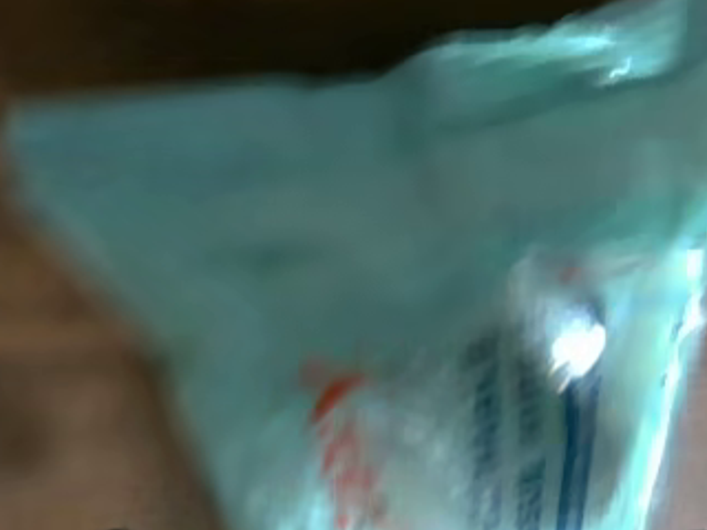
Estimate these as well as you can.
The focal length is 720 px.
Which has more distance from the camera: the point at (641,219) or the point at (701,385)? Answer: point at (701,385)
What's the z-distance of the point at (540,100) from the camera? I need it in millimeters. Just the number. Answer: 89
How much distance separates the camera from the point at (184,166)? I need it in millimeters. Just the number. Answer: 84
